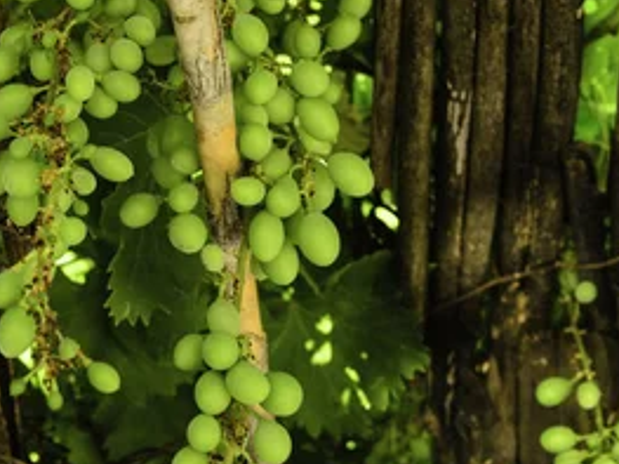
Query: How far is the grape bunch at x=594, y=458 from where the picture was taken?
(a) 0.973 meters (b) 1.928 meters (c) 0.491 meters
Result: (a) 0.973 meters
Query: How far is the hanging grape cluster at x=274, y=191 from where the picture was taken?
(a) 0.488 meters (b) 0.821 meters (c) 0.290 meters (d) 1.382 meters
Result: (b) 0.821 meters
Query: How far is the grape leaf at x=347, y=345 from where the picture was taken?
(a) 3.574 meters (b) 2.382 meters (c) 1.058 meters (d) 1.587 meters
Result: (c) 1.058 meters
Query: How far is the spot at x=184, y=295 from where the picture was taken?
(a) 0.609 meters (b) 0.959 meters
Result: (b) 0.959 meters
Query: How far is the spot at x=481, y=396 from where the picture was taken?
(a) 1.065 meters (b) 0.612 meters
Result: (a) 1.065 meters
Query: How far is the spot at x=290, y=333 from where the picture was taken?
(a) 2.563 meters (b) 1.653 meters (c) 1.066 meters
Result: (c) 1.066 meters
